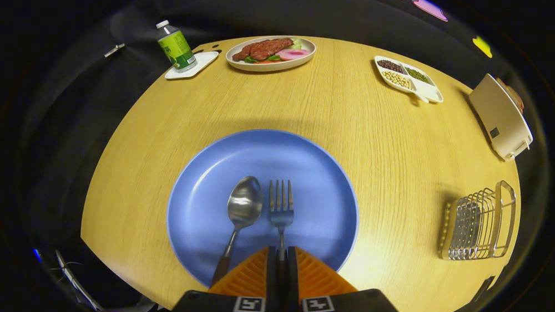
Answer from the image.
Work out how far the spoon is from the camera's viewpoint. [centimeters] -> 18.6 cm
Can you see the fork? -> yes
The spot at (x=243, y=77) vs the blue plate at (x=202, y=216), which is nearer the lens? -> the blue plate at (x=202, y=216)
